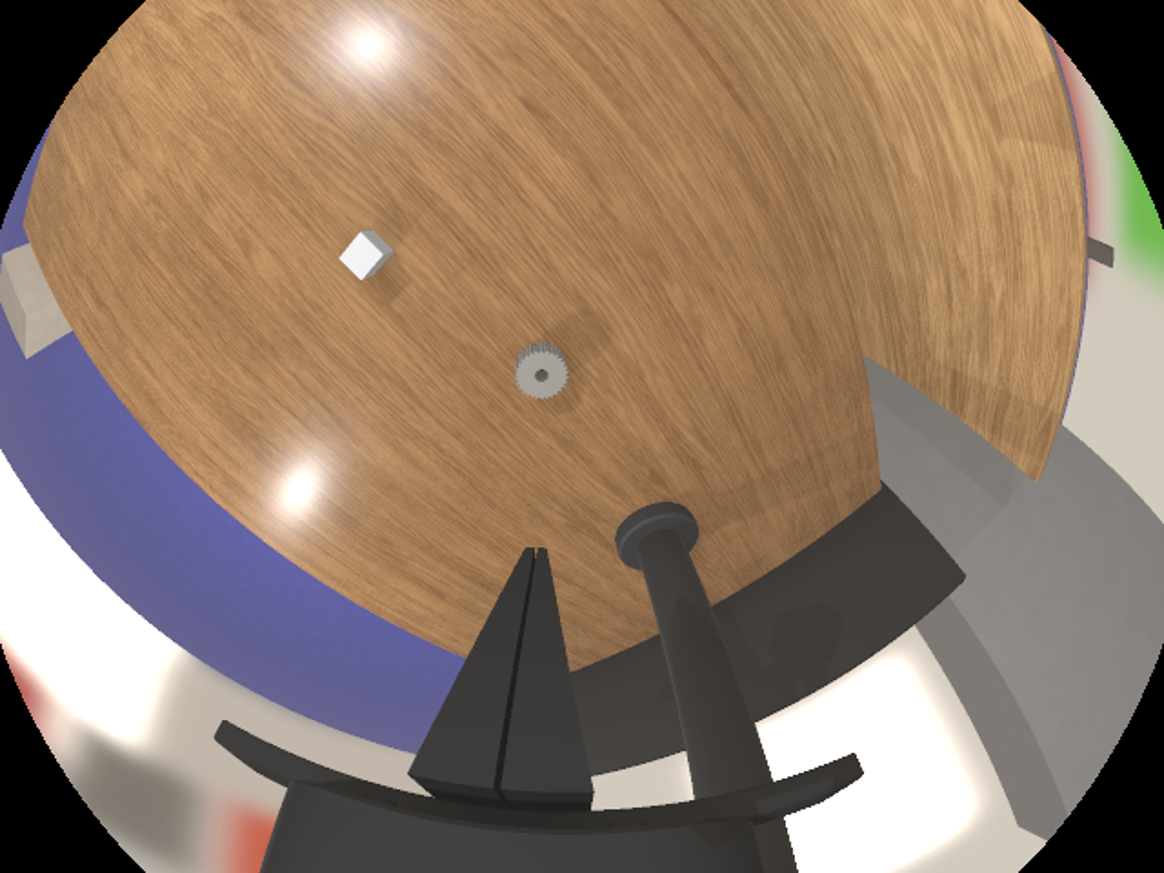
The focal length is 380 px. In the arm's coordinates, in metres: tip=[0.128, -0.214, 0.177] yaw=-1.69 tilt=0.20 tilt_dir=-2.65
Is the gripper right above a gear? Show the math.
Gear: at (541, 379)
Going straight down, the gripper lands at: (527, 346)
Offset right in the image ≈ 0.009 m
Offset up in the image ≈ -0.021 m
Image right, in the arm's axes = (cos(yaw), sin(yaw)) = (cos(-1.69), sin(-1.69)) = (-0.119, -0.993)
Image up, in the arm's axes = (-sin(yaw), cos(yaw)) = (0.993, -0.119)
Move = offset right × image right + offset up × image up = 0.009 × (-0.119, -0.993) + (-0.021) × (0.993, -0.119) = (-0.022, -0.006) m
New position = tip + move = (0.128, -0.214) + (-0.022, -0.006) = (0.106, -0.220) m
Distance to move = √((-0.022)² + (-0.006)²) = 0.023 m
Lined up (within 0.02 m)? 0.023 ≥ 0.02, so no
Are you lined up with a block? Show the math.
Block: at (366, 253)
Going straight down, the gripper lands at: (527, 346)
Offset right in the image ≈ -0.104 m
Offset up in the image ≈ 0.081 m
Image right, in the arm's axes = (cos(yaw), sin(yaw)) = (cos(-1.69), sin(-1.69)) = (-0.119, -0.993)
Image up, in the arm's axes = (-sin(yaw), cos(yaw)) = (0.993, -0.119)
Move = offset right × image right + offset up × image up = -0.104 × (-0.119, -0.993) + 0.081 × (0.993, -0.119) = (0.093, 0.094) m
New position = tip + move = (0.128, -0.214) + (0.093, 0.094) = (0.221, -0.120) m
Distance to move = √(0.093² + 0.094²) = 0.132 m
Lined up (within 0.02 m)? 0.132 ≥ 0.02, so no
